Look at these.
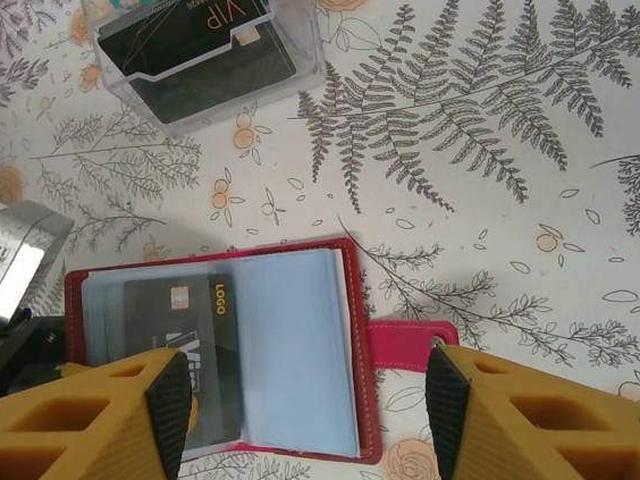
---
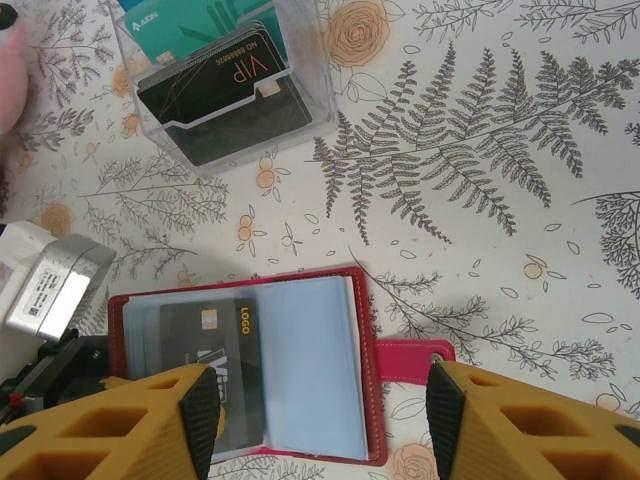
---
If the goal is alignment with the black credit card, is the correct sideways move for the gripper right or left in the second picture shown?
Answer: Left
